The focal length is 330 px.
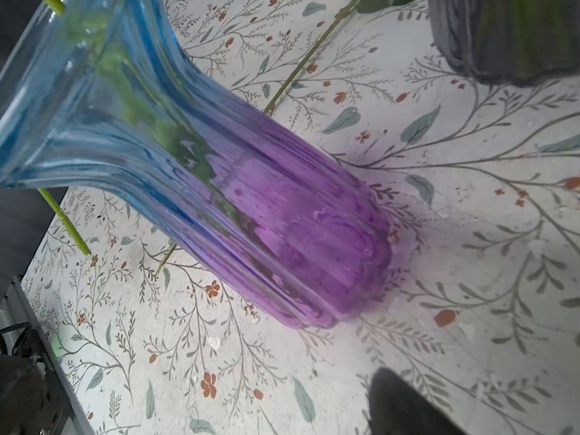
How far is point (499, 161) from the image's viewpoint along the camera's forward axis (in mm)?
233

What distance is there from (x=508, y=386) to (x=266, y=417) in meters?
0.14

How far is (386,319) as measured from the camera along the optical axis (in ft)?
0.75

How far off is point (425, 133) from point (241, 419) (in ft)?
0.76

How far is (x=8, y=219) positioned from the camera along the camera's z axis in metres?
0.56

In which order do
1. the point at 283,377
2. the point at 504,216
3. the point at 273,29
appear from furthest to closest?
the point at 273,29 → the point at 283,377 → the point at 504,216

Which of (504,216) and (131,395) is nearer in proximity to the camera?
(504,216)

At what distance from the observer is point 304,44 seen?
1.199 ft

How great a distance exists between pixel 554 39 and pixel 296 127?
6.89 inches

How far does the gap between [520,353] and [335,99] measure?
0.688ft

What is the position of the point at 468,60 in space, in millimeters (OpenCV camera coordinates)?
(103, -90, 231)

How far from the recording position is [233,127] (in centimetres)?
13.5

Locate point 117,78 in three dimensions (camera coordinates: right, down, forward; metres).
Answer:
(-0.046, -0.035, 0.080)

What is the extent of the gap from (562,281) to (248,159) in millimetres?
164

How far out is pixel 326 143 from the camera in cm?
30.2

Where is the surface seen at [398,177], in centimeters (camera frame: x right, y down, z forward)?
(7.2, -2.7, 26.0)

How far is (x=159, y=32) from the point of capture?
0.309 feet

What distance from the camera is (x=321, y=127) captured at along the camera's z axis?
1.019 ft

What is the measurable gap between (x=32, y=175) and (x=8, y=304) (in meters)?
0.70

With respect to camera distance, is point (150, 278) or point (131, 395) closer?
point (131, 395)

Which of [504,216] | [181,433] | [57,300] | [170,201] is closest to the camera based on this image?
[170,201]

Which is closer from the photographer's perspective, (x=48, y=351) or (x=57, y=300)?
(x=48, y=351)

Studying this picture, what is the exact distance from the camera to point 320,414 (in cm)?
22.7
